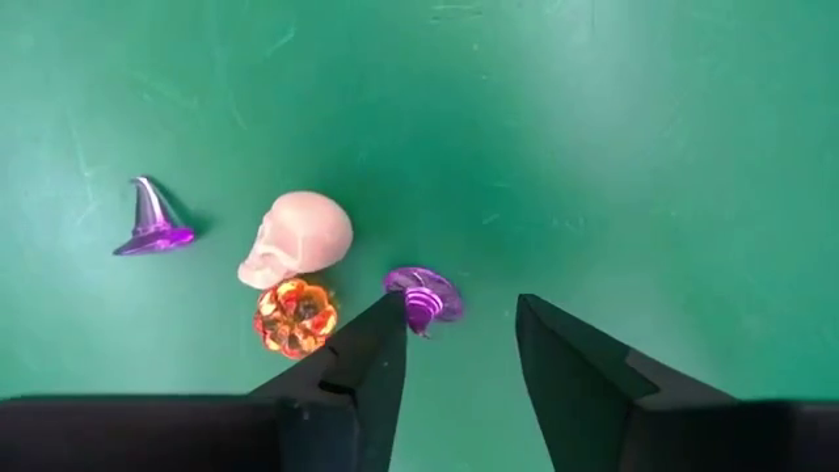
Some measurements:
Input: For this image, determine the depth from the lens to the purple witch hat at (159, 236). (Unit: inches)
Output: roughly 4.6 in
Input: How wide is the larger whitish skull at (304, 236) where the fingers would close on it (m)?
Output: roughly 0.024 m
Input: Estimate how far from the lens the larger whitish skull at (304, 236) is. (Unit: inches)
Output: roughly 3.8 in
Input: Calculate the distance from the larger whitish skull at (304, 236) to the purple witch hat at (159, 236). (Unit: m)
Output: roughly 0.052 m
